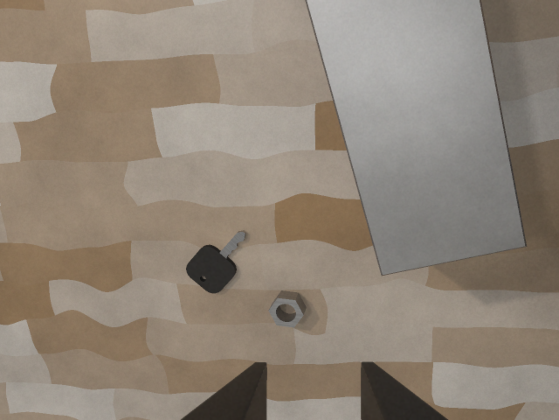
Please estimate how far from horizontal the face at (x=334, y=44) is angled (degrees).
0

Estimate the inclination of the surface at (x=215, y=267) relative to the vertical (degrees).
90

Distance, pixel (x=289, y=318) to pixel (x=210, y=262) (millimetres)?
61

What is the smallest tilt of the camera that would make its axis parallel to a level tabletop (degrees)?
68

